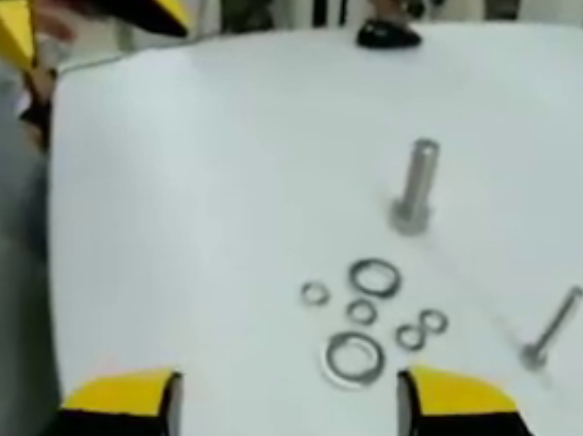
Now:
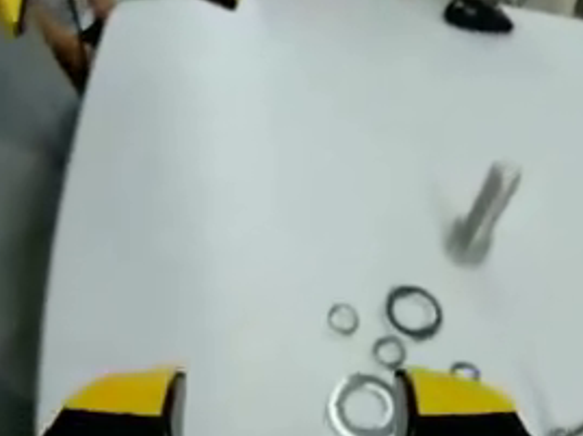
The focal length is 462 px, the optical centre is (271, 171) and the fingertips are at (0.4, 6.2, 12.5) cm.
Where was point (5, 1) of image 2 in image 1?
[19, 42]
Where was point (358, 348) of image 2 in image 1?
[333, 313]
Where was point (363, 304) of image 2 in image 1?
[329, 279]
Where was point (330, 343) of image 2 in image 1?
[307, 314]
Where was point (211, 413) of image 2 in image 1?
[207, 404]
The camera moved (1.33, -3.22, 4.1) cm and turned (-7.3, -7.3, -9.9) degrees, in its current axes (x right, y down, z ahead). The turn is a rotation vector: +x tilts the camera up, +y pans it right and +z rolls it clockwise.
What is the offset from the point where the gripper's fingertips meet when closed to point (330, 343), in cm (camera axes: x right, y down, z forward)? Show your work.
Match in image 1: (307, 314)
Lens distortion: small
Corrected for the turn = (307, 314) rotated by (7.3, 7.3, 9.9) degrees = (345, 262)
Shift in y = 262 − 343 = -81 px
Pixels from centre = 262 − 171 = 91 px
Depth = (focal length × move down − pixels from centre × move ahead) / shift = (462 × (-3.22) − 91 × 4.1) / (-81) = (-1487.64 − 373.1) / (-81) = -1860.74 / (-81) = 23.0 cm
Right of the camera ≈ 3.1 cm
Down from the camera ≈ 9.0 cm
Offset = (right, down, depth) − fingertips = (3.1, 9.0, 23.0) − (0.4, 6.2, 12.5) = (2.7, 2.8, 10.5) cm
If I closed now, would that point be between the fingertips? no
